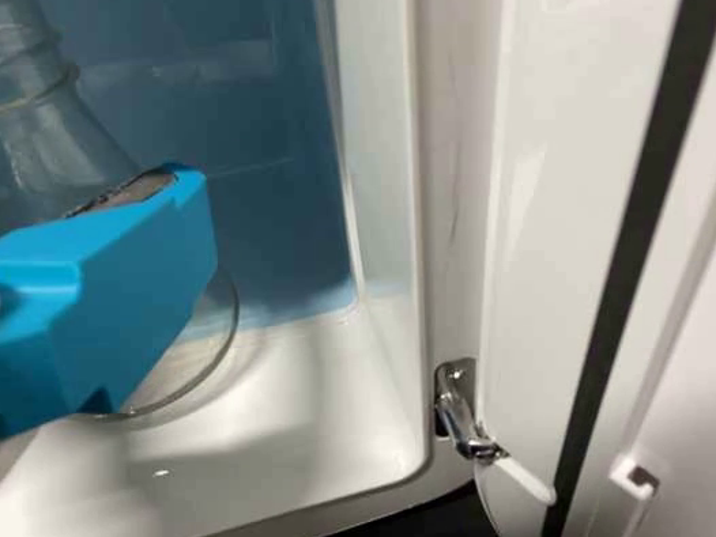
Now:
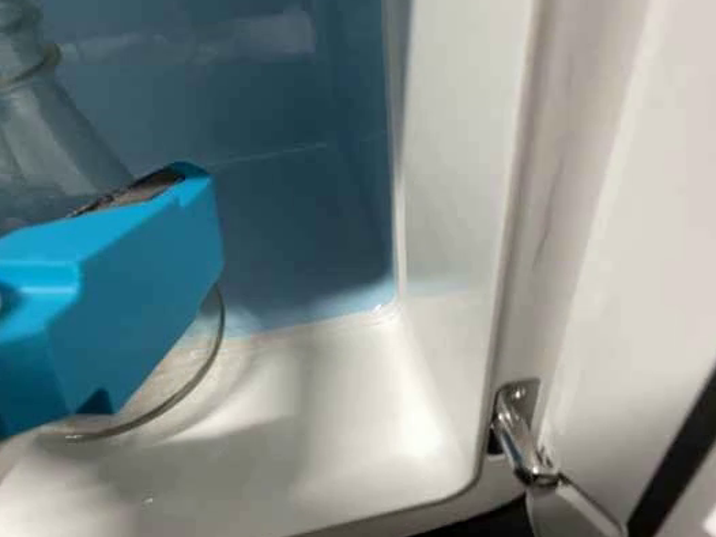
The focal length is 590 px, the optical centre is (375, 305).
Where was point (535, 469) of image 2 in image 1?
[472, 442]
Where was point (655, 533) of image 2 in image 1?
[576, 490]
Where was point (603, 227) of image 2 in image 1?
[497, 209]
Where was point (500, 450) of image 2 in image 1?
[445, 429]
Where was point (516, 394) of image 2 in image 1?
[455, 375]
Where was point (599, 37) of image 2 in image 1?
[468, 42]
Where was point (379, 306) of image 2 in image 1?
[346, 305]
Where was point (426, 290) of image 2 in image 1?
[377, 285]
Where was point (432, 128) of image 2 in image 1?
[362, 132]
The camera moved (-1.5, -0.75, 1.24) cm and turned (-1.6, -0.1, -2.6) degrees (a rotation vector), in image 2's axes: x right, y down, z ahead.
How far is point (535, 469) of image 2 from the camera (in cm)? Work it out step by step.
Same point in image 1: (472, 442)
Lens distortion: small
Corrected for the turn = (472, 442) rotated by (1.6, 0.1, 2.6) degrees = (467, 429)
Shift in x = 467 - 535 = -68 px
Pixels from centre = 467 - 375 = 92 px
Depth = (focal length · move right - pixels from centre · move ahead) / shift = (590 · (-1.5) - 92 · 1.24) / (-68) = (-885 - 114.08) / (-68) = -999.08 / (-68) = 14.7 cm
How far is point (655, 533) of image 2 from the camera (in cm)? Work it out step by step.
Same point in image 1: (576, 490)
Lens distortion: small
Corrected for the turn = (576, 490) rotated by (1.6, 0.1, 2.6) degrees = (567, 481)
Shift in x = 567 - 655 = -88 px
Pixels from centre = 567 - 375 = 192 px
Depth = (focal length · move right - pixels from centre · move ahead) / shift = (590 · (-1.5) - 192 · 1.24) / (-88) = (-885 - 238.08) / (-88) = -1123.08 / (-88) = 12.8 cm
